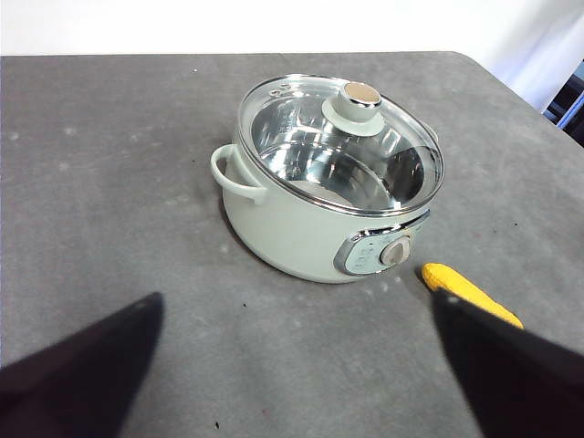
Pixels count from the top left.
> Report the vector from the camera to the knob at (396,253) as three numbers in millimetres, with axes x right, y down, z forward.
101, 35, 429
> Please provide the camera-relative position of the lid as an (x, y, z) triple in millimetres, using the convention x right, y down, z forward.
123, -72, 541
